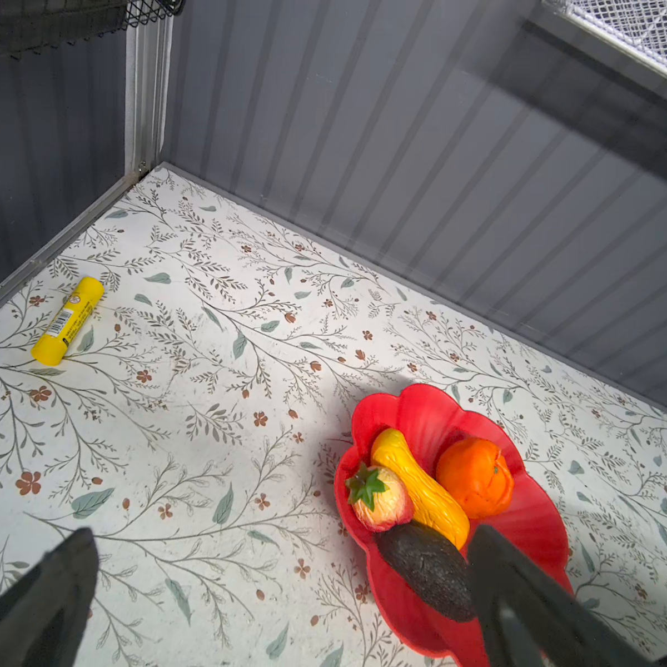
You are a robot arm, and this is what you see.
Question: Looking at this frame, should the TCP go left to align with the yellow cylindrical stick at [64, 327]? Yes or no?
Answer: Yes

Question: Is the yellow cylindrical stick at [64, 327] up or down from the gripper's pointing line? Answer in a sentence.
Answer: In the gripper frame, pointing straight at the yellow cylindrical stick at [64, 327] requires the gripper to move down.

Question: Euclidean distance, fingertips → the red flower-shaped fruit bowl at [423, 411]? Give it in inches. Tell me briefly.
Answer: 15.0 inches in a straight line.

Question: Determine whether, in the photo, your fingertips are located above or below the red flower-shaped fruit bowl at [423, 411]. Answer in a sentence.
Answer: The fingertips appear below the red flower-shaped fruit bowl at [423, 411] in the photo.

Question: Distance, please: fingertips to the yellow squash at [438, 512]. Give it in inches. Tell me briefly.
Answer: 12.7 inches in a straight line.

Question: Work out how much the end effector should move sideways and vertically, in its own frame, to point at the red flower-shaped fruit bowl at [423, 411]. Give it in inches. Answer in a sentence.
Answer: To line the gripper up with the red flower-shaped fruit bowl at [423, 411] in its own frame, it should move 6.7 inches to the right and 7.2 inches down.

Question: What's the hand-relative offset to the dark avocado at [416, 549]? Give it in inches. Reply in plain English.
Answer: 4.8 inches to the right, 8.6 inches down and 5.9 inches forward from the fingertips.

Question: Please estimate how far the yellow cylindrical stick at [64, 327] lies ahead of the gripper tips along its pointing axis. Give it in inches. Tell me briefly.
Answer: Approx. 10.5 inches.

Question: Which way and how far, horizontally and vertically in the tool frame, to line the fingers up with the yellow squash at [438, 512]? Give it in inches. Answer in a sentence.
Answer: In the gripper's own frame, pointing the fingers straight at the yellow squash at [438, 512] calls for a shift of 6.0 inches to the right and 8.5 inches down.

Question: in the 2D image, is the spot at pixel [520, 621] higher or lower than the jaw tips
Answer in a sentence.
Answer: In the 2D image, the spot at pixel [520, 621] appears lower than the jaw tips.

